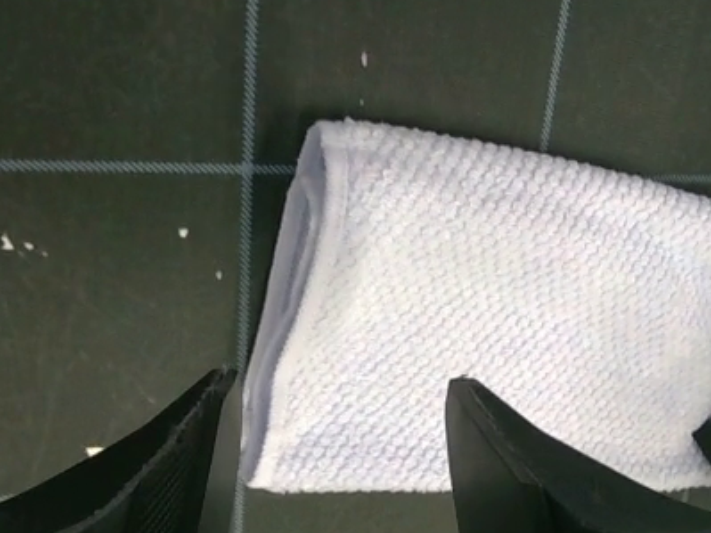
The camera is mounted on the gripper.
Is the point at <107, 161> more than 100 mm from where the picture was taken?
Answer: yes
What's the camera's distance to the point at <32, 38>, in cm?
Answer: 19.1 cm
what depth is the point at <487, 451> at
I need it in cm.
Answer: 10.4 cm
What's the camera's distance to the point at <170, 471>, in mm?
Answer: 92 mm
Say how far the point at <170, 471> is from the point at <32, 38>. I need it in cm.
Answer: 14.7 cm
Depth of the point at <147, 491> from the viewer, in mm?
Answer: 83 mm
